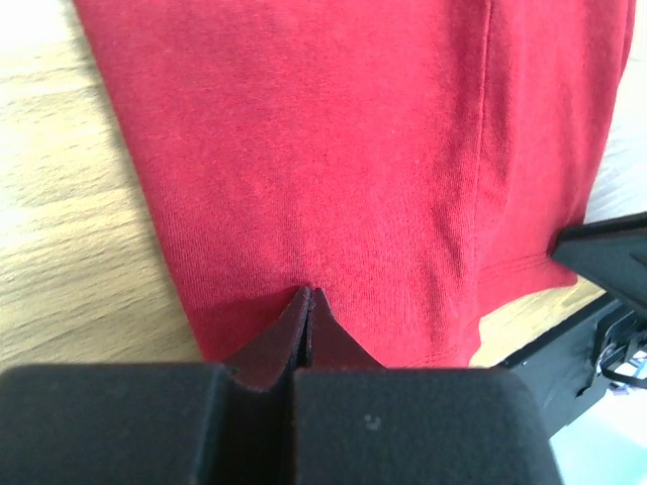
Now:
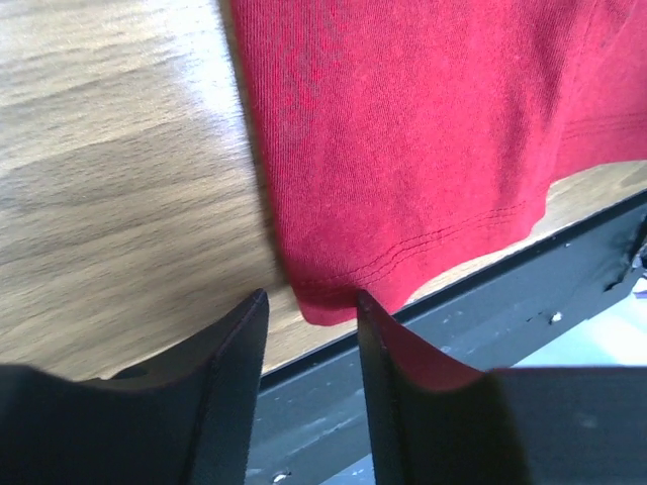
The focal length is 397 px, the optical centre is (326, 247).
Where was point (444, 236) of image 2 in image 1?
hidden
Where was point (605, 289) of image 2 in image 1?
[576, 395]
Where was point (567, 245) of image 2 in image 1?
[524, 363]
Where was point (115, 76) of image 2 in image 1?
[89, 319]
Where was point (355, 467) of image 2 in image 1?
out of view
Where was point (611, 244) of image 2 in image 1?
[571, 352]
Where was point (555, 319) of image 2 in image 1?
hidden
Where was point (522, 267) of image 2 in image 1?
hidden
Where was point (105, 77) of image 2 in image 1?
[81, 322]
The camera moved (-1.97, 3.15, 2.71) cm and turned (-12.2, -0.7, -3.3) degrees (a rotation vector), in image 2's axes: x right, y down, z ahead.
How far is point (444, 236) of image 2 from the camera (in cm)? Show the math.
In image 1: hidden, so can't triangulate
Estimated depth ≈ 16.9 cm
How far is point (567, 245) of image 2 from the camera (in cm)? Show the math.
In image 1: (524, 363)
Lens distortion: small
With the camera's turn undone = (524, 363) rotated by (12.2, 0.7, 3.3) degrees = (517, 287)
Parallax in x = 517 − 567 = -50 px
Pixels from centre = 517 − 326 = 191 px
Depth = (focal length × move right − pixels from centre × move ahead) ÷ parallax = (397 × (-1.97) − 191 × 2.71) ÷ (-50) = (-782.09 − 517.61) ÷ (-50) = -1299.7 ÷ (-50) = 26.0 cm
